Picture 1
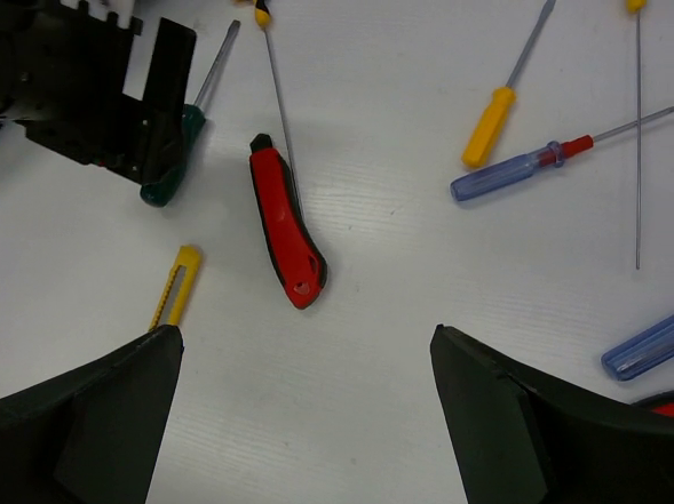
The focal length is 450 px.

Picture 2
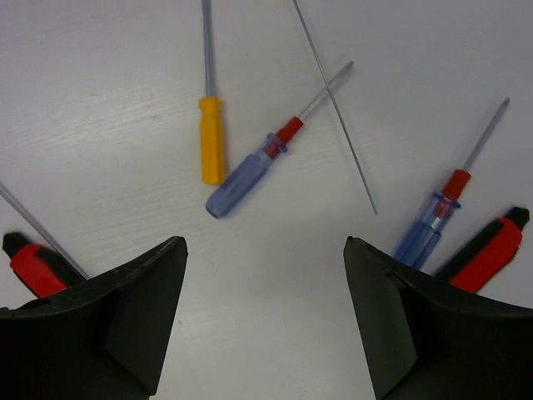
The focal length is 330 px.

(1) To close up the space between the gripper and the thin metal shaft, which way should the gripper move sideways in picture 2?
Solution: right
